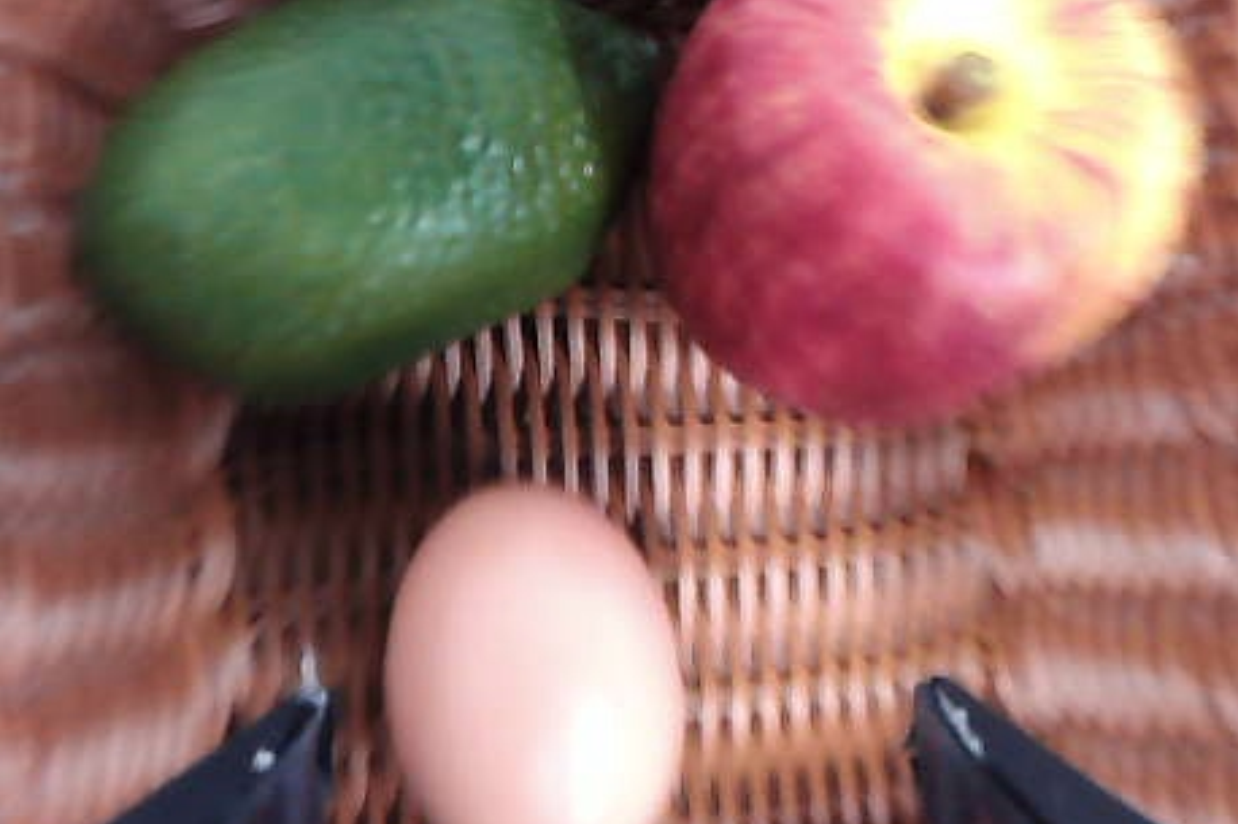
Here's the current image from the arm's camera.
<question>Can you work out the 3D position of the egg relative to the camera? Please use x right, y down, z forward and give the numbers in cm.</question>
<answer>(-1.4, 3.3, 16.8)</answer>
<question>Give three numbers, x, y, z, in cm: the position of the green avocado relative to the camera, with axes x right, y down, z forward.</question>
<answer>(-3.4, -3.1, 15.3)</answer>
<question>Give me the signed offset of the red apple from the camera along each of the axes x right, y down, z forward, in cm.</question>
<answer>(3.4, -3.1, 14.4)</answer>
